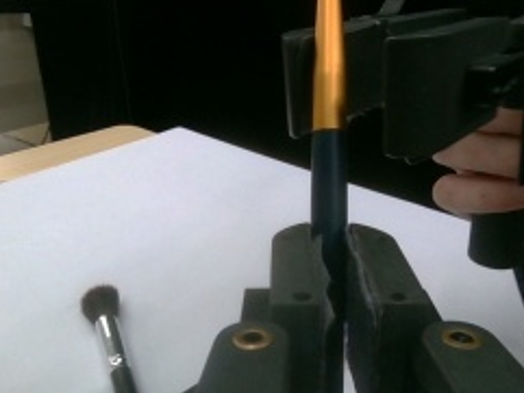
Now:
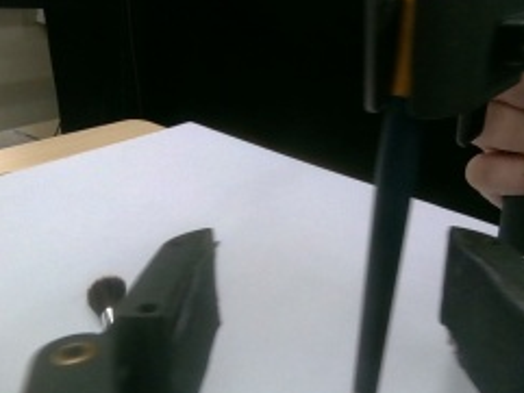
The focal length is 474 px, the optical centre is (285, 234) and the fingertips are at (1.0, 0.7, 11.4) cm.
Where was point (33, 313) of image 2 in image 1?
[28, 323]
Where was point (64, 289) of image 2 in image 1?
[57, 299]
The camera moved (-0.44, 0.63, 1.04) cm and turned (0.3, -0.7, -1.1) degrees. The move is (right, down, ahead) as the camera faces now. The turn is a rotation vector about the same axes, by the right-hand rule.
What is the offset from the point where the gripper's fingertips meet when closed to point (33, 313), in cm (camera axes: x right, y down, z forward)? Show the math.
In image 1: (28, 323)
Lens distortion: small
Without the rotation = (28, 323) rotated by (-0.3, 0.7, 1.1) degrees = (34, 320)
Disparity in y = 320 - 313 = 7 px, too small to triangulate
Estimated depth ≈ 29.3 cm
Right of the camera = (x - centre x) · depth / focal length = (33 - 285) · 29.3 / 474 = -15.6 cm
Down from the camera = (y - centre y) · depth / focal length = (313 - 234) · 29.3 / 474 = 4.9 cm
Offset = (right, down, depth) - fingertips = (-15.6, 4.9, 29.3) - (1.0, 0.7, 11.4) = (-16.6, 4.2, 17.9) cm
Between the fingers? no
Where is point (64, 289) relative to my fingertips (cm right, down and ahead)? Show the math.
In image 1: (57, 299)
Lens distortion: small
Without the rotation = (57, 299) rotated by (-0.3, 0.7, 1.1) degrees = (63, 297)
Disparity in y = 297 - 289 = 8 px, too small to triangulate
Estimated depth ≈ 31.7 cm
Right of the camera = (x - centre x) · depth / focal length = (64 - 285) · 31.7 / 474 = -14.8 cm
Down from the camera = (y - centre y) · depth / focal length = (289 - 234) · 31.7 / 474 = 3.7 cm
Offset = (right, down, depth) - fingertips = (-14.8, 3.7, 31.7) - (1.0, 0.7, 11.4) = (-15.8, 3.0, 20.3) cm
Between the fingers? no
